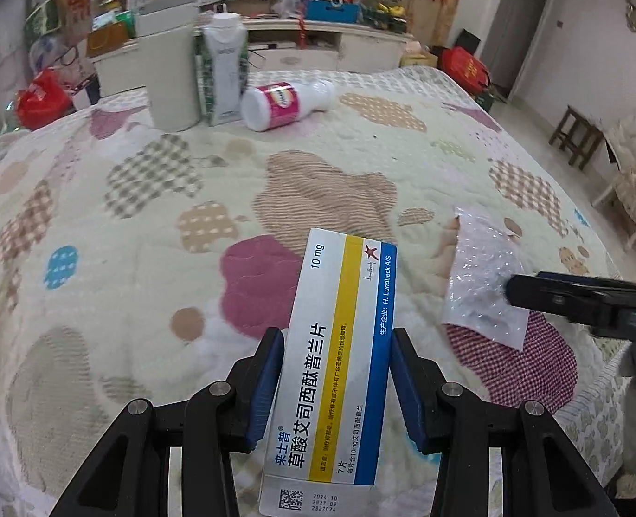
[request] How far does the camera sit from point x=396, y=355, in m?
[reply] 0.100
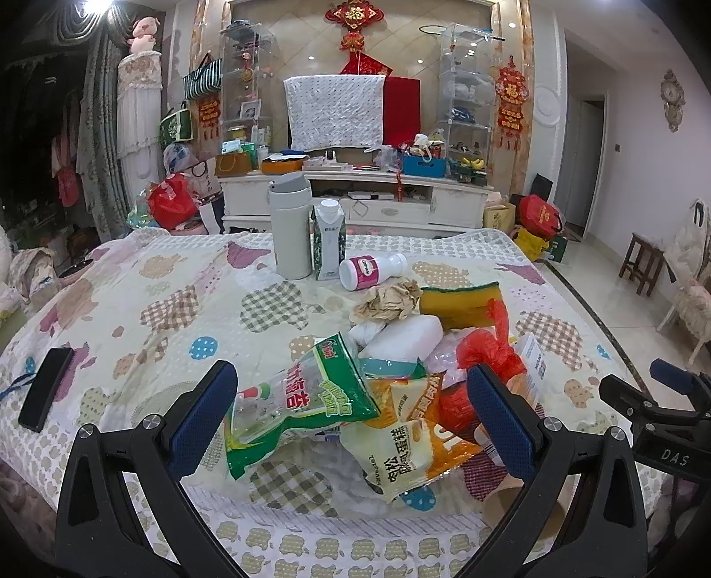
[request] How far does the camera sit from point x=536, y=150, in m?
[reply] 1.704
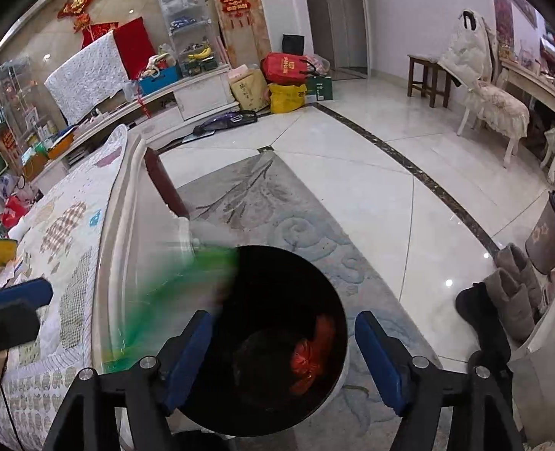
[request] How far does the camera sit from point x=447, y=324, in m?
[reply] 0.515
